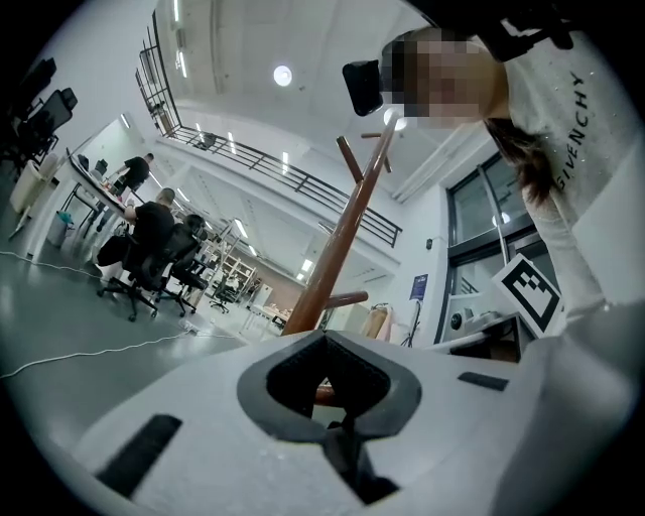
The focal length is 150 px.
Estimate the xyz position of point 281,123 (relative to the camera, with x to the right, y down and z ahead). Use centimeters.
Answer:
(-120.2, -388.2, 345.7)

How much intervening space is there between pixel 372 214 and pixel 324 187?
53.13 inches

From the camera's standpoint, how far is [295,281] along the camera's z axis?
5.147 metres

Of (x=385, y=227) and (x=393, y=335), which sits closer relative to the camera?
(x=393, y=335)

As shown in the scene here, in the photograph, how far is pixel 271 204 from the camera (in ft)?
9.480

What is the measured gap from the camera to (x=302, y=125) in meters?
3.384

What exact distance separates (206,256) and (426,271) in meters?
3.872

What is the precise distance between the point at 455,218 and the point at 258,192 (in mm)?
4231

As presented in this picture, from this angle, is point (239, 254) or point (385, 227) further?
point (239, 254)

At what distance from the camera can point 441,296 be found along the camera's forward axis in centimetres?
201.2

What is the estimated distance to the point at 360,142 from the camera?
11.013 feet

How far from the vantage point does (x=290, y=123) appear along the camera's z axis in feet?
11.171

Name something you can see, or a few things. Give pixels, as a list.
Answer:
- thin dark strap [348,464]

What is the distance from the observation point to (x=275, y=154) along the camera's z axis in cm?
344.1

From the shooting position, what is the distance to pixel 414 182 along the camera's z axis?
11.446 feet

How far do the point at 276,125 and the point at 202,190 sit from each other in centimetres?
289.6

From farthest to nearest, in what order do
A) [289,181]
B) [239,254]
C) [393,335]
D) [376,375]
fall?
1. [239,254]
2. [289,181]
3. [393,335]
4. [376,375]

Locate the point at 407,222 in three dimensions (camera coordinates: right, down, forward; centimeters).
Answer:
(218.4, -92.3, 359.6)
